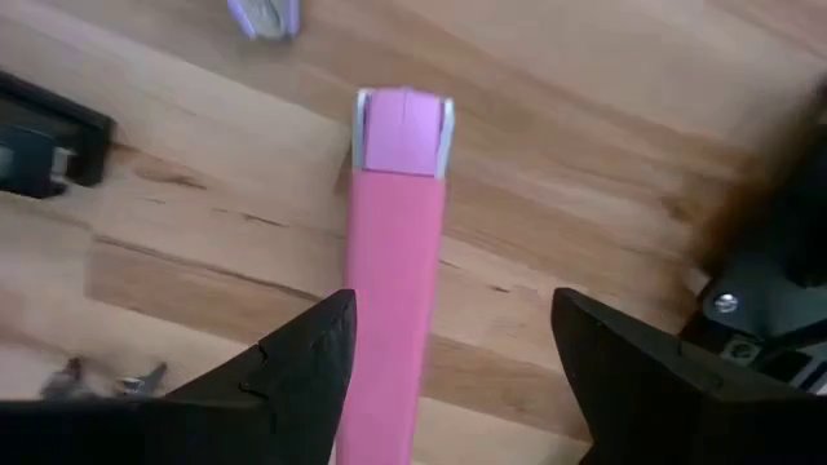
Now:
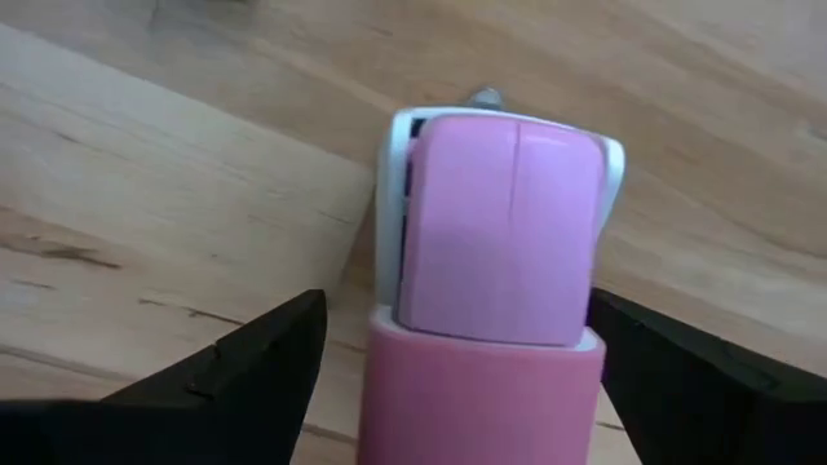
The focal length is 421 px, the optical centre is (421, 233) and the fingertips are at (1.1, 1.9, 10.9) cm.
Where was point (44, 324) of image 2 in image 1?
[157, 228]
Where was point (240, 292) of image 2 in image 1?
[277, 202]
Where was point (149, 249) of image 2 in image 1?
[225, 176]
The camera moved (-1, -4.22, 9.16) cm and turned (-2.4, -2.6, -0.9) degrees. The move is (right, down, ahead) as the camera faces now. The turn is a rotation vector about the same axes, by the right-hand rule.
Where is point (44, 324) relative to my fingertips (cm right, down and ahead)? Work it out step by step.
Same point in image 1: (157, 228)
Lens distortion: small
Corrected for the turn = (157, 228) rotated by (2.4, 2.6, 0.9) degrees = (183, 207)
Parallax in x = 183 − 44 = 139 px
Pixels from centre = 183 − 421 = -238 px
Depth = (focal length × move right − pixels from centre × move ahead) ÷ parallax = (421 × (-1) − (-238) × 9.16) ÷ 139 = (-421 − (-2180.08)) ÷ 139 = 1759.08 ÷ 139 = 12.7 cm
Right of the camera = (x − centre x) × depth ÷ focal length = (44 − 421) × 12.7 ÷ 421 = -11.4 cm
Down from the camera = (y − centre y) × depth ÷ focal length = (324 − 233) × 12.7 ÷ 421 = 2.7 cm
From the fingertips = (right, down, depth) − fingertips = (-11.4, 2.7, 12.7) − (1.1, 1.9, 10.9) = (-12.5, 0.8, 1.8) cm
Is that point where the fingertips would close? no
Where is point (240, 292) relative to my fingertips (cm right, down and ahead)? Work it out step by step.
Same point in image 1: (277, 202)
Lens distortion: small
Corrected for the turn = (277, 202) rotated by (2.4, 2.6, 0.9) degrees = (298, 183)
Parallax in y = 183 − 292 = -109 px
Pixels from centre = 183 − 233 = -50 px
Depth = (focal length × move down − pixels from centre × move ahead) ÷ parallax = (421 × (-4.22) − (-50) × 9.16) ÷ (-109) = (-1776.62 − (-458)) ÷ (-109) = -1318.62 ÷ (-109) = 12.1 cm
Right of the camera = (x − centre x) × depth ÷ focal length = (240 − 421) × 12.1 ÷ 421 = -5.2 cm
Down from the camera = (y − centre y) × depth ÷ focal length = (292 − 233) × 12.1 ÷ 421 = 1.7 cm
From the fingertips = (right, down, depth) − fingertips = (-5.2, 1.7, 12.1) − (1.1, 1.9, 10.9) = (-6.3, -0.2, 1.2) cm
Is that point where the fingertips would close? no
